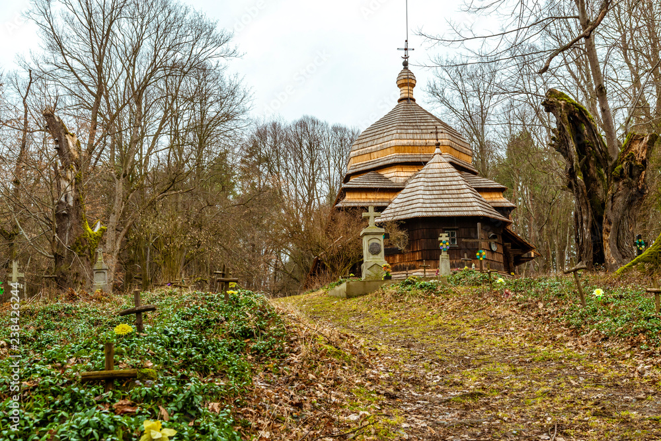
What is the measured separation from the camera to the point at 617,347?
23.0 feet

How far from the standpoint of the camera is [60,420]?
357cm

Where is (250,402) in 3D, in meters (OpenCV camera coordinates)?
(-0.74, 1.70, 4.71)

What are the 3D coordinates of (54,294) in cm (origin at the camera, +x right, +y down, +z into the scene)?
(-601, 161, 1099)

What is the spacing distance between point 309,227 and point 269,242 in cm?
494

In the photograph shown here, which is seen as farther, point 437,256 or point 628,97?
point 437,256

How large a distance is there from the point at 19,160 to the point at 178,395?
1128cm

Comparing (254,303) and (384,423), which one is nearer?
(384,423)

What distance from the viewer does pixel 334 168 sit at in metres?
35.3

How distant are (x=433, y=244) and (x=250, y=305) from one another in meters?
13.3

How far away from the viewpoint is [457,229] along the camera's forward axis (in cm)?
1998

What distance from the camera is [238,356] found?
18.9ft

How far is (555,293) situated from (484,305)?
1450 millimetres

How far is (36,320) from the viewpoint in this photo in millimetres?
7430

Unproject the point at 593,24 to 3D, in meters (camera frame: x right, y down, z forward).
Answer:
(5.49, -4.08, 10.52)

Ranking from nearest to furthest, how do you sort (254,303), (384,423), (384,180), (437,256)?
1. (384,423)
2. (254,303)
3. (437,256)
4. (384,180)

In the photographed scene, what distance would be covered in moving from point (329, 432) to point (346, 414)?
469 mm

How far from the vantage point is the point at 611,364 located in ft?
21.3

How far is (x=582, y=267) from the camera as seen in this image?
884 centimetres

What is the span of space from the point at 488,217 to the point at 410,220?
9.87ft

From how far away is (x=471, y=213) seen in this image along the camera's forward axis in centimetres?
1938

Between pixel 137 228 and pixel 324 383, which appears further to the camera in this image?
pixel 137 228

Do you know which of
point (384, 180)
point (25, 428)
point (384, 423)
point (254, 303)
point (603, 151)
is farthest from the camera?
point (384, 180)
